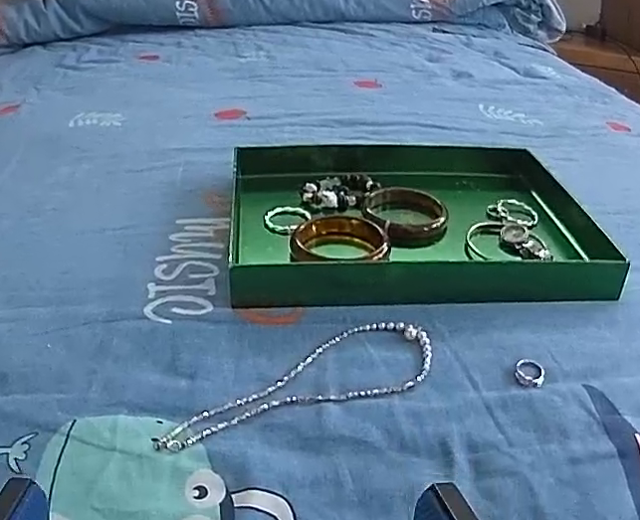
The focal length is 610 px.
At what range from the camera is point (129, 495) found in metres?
0.29

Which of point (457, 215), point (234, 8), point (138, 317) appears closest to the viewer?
point (138, 317)

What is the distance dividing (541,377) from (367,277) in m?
0.13

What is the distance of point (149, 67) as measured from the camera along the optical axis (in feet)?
3.36

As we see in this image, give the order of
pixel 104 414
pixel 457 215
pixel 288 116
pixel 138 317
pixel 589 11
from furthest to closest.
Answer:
1. pixel 589 11
2. pixel 288 116
3. pixel 457 215
4. pixel 138 317
5. pixel 104 414

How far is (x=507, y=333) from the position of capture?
0.40 m

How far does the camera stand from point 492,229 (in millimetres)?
518

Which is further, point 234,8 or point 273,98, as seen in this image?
point 234,8

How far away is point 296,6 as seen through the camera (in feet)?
4.37

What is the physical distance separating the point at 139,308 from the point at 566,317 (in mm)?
304

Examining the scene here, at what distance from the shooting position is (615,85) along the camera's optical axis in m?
1.66

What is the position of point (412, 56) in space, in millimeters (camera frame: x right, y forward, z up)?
(181, 1104, 383)

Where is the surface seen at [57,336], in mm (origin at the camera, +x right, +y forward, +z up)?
(-178, 387, -50)

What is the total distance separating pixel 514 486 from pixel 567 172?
0.46 m

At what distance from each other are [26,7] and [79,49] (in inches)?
8.43

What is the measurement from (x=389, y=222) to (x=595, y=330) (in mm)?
184

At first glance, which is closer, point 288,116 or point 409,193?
point 409,193

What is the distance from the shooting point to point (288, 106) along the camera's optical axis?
0.80 metres

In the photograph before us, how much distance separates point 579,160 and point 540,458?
0.49m

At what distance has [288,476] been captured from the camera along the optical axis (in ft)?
1.00

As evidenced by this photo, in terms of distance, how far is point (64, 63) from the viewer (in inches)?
43.98

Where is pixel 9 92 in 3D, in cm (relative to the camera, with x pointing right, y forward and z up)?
(-53.7, 96.1, 31.1)

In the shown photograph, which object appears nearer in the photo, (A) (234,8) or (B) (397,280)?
(B) (397,280)
